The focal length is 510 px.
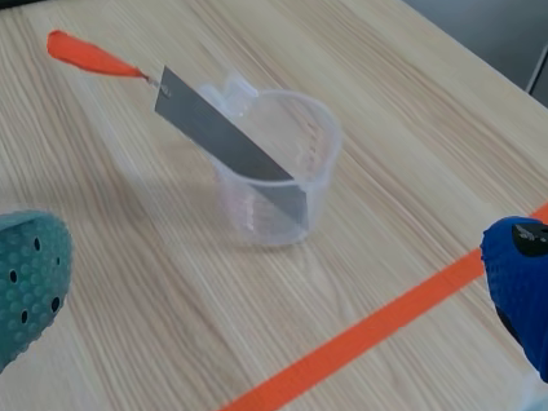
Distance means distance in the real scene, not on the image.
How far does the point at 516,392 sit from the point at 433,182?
0.605ft

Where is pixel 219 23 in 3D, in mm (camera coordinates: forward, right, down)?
(571, -59, -200)

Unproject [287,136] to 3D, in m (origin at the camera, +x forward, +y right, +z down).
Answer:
(0.387, 0.011, -0.052)

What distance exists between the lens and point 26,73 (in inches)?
20.16

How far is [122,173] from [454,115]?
313mm

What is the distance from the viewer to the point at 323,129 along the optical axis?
1.180 ft

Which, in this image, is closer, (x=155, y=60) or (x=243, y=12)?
(x=155, y=60)

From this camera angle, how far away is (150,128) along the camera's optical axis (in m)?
0.466

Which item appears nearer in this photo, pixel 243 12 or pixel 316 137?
pixel 316 137

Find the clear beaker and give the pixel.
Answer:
(244, 204)

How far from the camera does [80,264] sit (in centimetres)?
37.7

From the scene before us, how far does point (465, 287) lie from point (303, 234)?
0.129 metres

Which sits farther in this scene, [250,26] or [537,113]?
[250,26]

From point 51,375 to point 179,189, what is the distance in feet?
0.544

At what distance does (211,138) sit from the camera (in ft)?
1.081

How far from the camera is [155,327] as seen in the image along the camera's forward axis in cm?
34.7

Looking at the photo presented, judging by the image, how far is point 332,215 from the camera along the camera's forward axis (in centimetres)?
40.8

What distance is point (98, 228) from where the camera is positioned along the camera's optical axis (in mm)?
398
